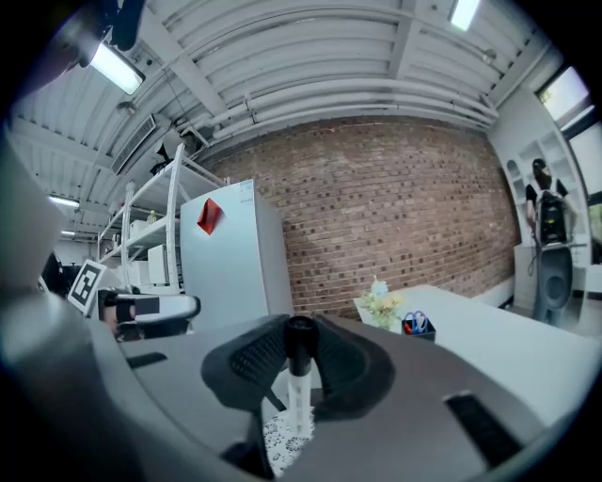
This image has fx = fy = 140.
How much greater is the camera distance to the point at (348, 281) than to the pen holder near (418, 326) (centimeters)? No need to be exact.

From the camera, the point at (348, 281) is more distant than the pen holder near (418, 326) by 82 cm.

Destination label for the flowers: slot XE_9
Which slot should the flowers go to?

Slot XE_9

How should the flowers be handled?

Gently, by the base, without crushing the petals.

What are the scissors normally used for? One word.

Cutting

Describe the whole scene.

A wide-angle view shows an indoor room with a brick wall and a white ceiling lined with beams and pipes. A pale cabinet and white shelving stand on the left, and a white table holds flowers and a dark container. A person stands on the right near the windows, and part of the gripper fills the foreground.

